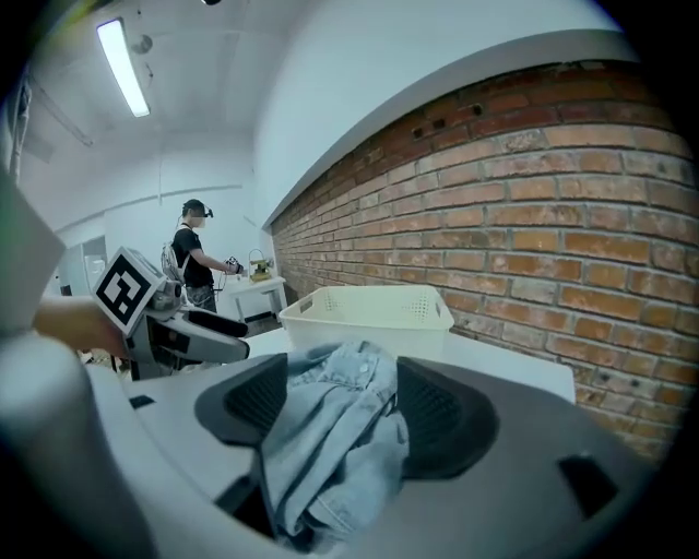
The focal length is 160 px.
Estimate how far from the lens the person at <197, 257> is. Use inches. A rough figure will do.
Approximately 41 inches
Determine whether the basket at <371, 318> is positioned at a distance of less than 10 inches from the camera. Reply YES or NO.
NO
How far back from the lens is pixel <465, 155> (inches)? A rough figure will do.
Approximately 12 inches
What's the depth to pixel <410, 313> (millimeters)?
Approximately 476 millimeters
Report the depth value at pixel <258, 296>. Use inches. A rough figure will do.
Approximately 98 inches
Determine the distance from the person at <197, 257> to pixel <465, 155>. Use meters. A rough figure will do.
Approximately 1.66 meters
